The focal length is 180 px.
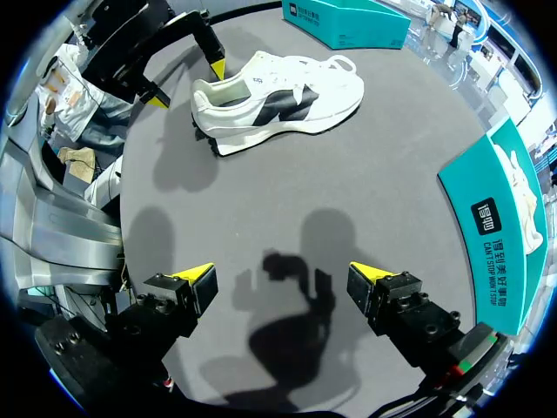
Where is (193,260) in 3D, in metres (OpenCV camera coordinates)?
(-0.134, 0.091, 0.245)

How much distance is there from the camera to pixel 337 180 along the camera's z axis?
26.1cm

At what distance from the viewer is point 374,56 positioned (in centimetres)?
35.4

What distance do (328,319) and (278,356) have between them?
3.66 inches

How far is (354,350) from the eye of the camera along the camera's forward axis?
0.185 m

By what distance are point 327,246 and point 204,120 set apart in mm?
241

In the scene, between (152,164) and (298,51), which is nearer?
(152,164)

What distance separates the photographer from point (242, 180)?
0.274 meters

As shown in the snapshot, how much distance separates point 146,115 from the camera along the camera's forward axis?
1.180 feet

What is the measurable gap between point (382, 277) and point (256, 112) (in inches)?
9.12

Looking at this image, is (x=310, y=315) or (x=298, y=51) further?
(x=298, y=51)

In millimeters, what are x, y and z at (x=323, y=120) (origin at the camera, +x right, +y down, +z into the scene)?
(65, -127, 269)

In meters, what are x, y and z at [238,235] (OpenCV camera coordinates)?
(-0.062, 0.049, 0.251)

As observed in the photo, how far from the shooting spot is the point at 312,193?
258 millimetres

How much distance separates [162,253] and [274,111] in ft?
0.931

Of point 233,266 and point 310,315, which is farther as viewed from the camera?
point 233,266

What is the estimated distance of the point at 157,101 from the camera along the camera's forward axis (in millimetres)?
183

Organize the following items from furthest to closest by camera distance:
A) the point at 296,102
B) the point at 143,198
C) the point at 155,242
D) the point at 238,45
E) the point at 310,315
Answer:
the point at 238,45
the point at 143,198
the point at 155,242
the point at 296,102
the point at 310,315

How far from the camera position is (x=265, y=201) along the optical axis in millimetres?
261

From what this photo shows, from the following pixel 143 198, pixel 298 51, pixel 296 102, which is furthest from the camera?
pixel 298 51

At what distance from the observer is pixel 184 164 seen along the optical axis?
29.5cm

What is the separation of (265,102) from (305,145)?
0.096 m

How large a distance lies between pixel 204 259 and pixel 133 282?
18.3cm
